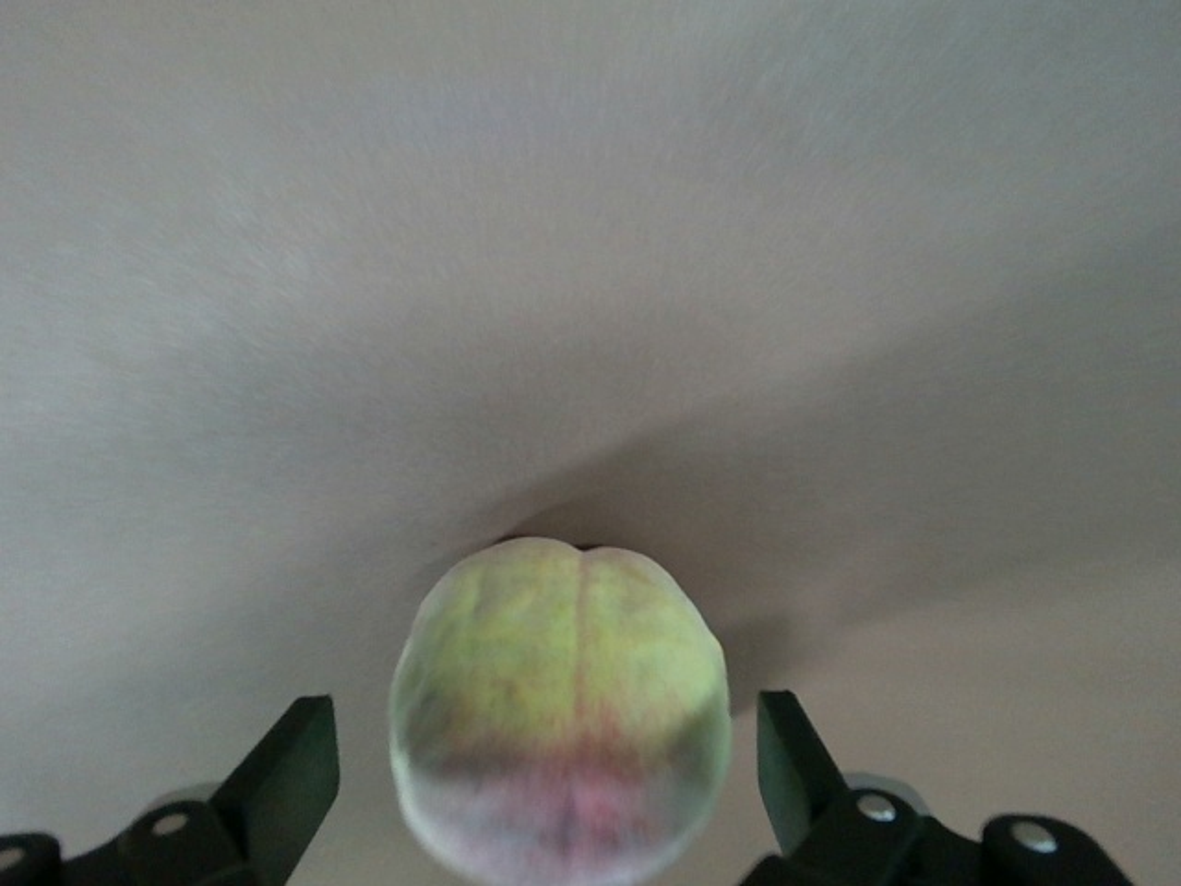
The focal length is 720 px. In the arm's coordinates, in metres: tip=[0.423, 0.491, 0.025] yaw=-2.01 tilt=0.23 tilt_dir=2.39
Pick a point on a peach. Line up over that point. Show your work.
Peach: at (560, 700)
Going straight down, the gripper lands at: (547, 705)
Offset right in the picture ≈ 0.007 m
Offset up in the picture ≈ 0.025 m
Picture right, in the arm's axes = (cos(yaw), sin(yaw)) = (cos(-2.01), sin(-2.01)) = (-0.425, -0.905)
Picture up, in the arm's axes = (-sin(yaw), cos(yaw)) = (0.905, -0.425)
Move = offset right × picture right + offset up × picture up = 0.007 × (-0.425, -0.905) + 0.025 × (0.905, -0.425) = (0.020, -0.017) m
Target = tip + move = (0.423, 0.491) + (0.020, -0.017) = (0.443, 0.474) m
Distance to move = √(0.020² + (-0.017)²) = 0.026 m
Lined up to begin with (within 0.02 m)? 0.026 ≥ 0.02, so no
